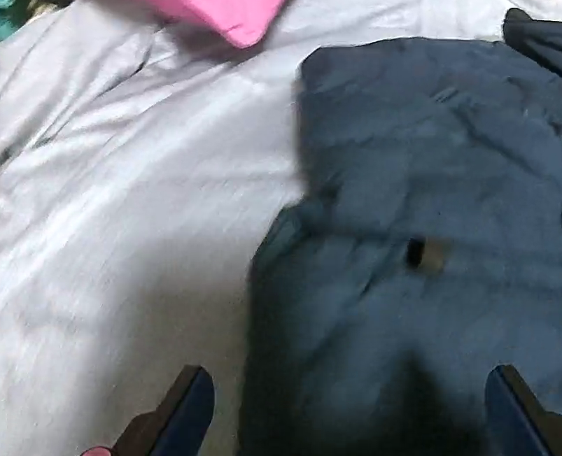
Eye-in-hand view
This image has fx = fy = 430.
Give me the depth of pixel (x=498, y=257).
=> Somewhere near 0.184 m.
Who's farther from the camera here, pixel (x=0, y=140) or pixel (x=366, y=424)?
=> I think pixel (x=0, y=140).
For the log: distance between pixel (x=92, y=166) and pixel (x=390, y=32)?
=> They're about 0.317 m apart.
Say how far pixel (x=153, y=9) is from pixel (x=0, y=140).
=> Close to 0.219 m.
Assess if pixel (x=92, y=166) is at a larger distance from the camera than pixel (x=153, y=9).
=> No.
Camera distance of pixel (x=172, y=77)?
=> That's 0.395 m.
